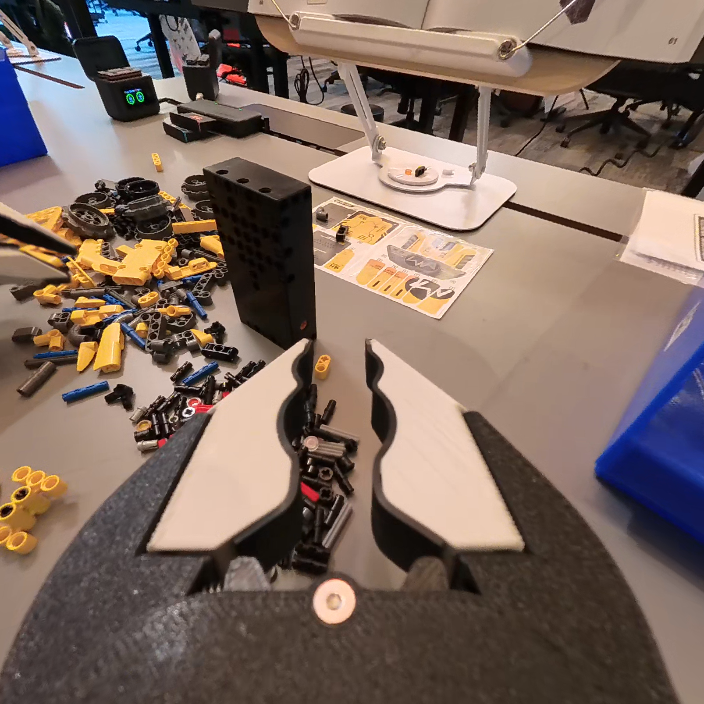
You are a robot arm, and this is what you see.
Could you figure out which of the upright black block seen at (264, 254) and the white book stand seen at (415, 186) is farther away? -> the white book stand
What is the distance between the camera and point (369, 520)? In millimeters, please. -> around 167 mm
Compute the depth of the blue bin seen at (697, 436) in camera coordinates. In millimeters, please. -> around 206 mm
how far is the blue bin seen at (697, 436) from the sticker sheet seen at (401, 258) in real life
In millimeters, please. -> around 243 mm
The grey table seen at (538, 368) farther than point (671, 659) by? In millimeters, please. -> around 113 mm
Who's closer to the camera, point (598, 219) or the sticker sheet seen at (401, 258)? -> the sticker sheet seen at (401, 258)
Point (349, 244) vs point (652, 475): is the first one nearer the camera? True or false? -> false
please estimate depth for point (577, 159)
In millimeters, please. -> around 2729 mm
